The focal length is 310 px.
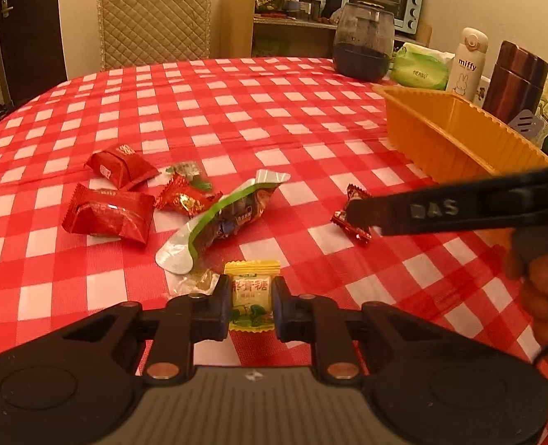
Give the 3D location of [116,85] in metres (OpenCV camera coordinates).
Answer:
(-0.262, -0.228, 0.430)

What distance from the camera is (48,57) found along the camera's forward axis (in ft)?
6.38

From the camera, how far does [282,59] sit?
60.7cm

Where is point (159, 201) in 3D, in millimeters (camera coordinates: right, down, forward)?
(-90, -16, 231)

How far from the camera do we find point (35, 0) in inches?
59.85

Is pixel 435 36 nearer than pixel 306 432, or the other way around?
pixel 306 432

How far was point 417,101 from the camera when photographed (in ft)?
1.19

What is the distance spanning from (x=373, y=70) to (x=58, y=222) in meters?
0.60

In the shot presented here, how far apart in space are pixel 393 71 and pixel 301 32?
904mm

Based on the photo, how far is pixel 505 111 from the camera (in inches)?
16.87

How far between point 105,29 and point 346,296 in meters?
1.14

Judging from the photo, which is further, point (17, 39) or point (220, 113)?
point (17, 39)

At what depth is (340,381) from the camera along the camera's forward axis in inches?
2.32

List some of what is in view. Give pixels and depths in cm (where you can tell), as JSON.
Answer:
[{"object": "red-and-gold candy", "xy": [356, 230]}, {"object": "dark jar", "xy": [363, 46], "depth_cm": 51.7}, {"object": "yellow candy", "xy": [251, 293], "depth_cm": 13.7}, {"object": "long green-edged wrapper", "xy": [220, 223], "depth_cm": 19.5}, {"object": "worktop", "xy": [262, 112], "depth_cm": 38.2}]

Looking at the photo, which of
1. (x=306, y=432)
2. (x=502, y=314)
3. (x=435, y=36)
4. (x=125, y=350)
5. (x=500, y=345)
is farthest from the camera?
(x=435, y=36)

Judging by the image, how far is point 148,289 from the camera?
7.08 inches

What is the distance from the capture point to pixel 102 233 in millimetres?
196

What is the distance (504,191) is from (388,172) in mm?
226
